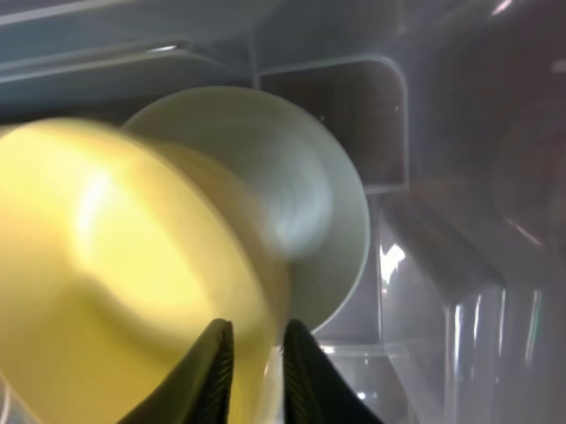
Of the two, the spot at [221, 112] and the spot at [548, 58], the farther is the spot at [548, 58].
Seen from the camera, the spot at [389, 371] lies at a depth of 25cm.
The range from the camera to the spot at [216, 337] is 8cm.
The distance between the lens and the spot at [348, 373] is 25cm.
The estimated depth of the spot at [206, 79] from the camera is 20cm.
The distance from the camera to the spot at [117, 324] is 14cm.
